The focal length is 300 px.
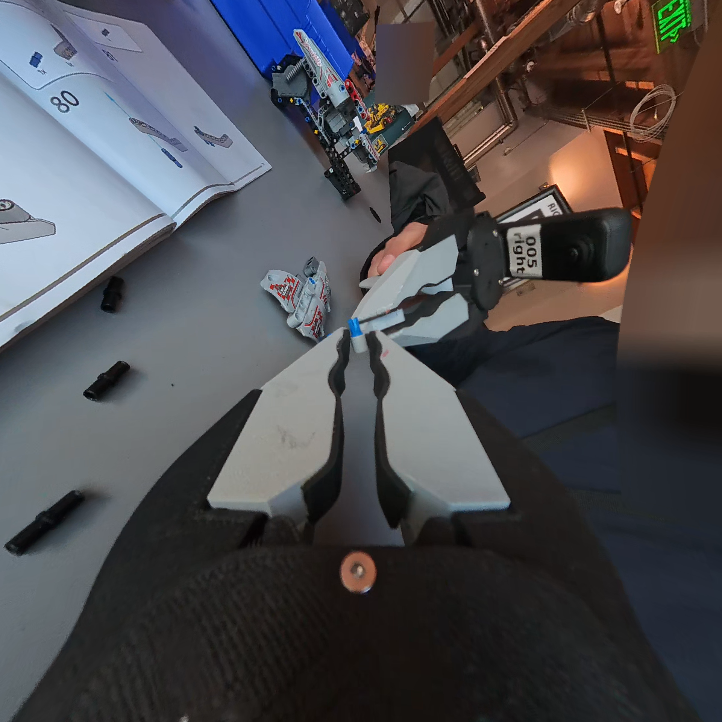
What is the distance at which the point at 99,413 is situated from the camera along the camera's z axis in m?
0.104

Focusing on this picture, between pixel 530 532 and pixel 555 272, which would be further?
pixel 555 272

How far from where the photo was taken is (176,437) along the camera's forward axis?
12.0 centimetres

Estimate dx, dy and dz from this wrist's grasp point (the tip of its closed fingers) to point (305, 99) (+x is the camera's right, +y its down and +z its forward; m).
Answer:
(-0.074, -0.338, 0.256)

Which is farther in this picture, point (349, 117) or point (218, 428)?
point (349, 117)

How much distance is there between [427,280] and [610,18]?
18.707 ft

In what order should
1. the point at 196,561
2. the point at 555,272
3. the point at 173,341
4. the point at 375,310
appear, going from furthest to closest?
the point at 555,272
the point at 375,310
the point at 173,341
the point at 196,561

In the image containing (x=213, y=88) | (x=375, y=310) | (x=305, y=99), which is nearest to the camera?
(x=375, y=310)

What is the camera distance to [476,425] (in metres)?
0.083

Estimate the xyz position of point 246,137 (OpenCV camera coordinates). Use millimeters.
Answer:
(-111, -217, 294)

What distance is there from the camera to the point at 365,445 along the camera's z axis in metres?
0.214

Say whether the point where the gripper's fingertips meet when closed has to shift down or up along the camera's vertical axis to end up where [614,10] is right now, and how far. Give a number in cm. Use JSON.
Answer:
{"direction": "up", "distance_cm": 383.1}

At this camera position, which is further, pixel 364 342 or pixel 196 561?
pixel 364 342

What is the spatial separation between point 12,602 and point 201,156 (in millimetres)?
248

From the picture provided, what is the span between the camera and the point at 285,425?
82mm

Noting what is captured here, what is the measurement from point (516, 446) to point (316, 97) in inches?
20.75

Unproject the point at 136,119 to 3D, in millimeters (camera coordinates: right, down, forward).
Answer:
(-116, -125, 157)

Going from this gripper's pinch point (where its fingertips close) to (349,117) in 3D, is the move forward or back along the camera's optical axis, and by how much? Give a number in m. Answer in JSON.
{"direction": "forward", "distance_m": 0.276}

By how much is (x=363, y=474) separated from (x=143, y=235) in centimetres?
17.2

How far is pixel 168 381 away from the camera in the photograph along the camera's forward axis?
0.127m

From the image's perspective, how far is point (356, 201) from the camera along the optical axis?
509 millimetres

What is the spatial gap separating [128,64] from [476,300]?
291mm

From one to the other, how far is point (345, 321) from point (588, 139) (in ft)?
20.195

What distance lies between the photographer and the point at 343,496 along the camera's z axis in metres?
0.175

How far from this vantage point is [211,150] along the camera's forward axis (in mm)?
232

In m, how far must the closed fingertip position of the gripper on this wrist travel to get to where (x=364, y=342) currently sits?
0.006

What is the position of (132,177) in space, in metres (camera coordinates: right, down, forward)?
(-0.114, -0.092, 0.151)
